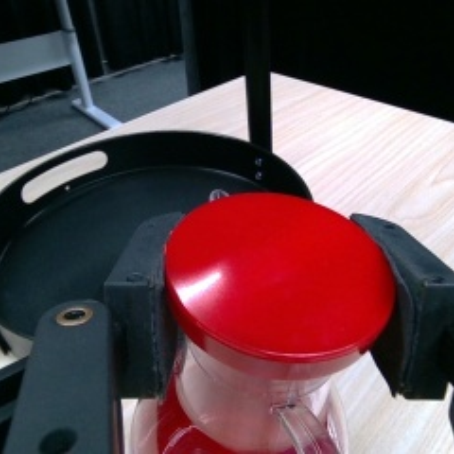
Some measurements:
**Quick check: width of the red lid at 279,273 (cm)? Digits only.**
4.4

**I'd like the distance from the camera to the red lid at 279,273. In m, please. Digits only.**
0.081

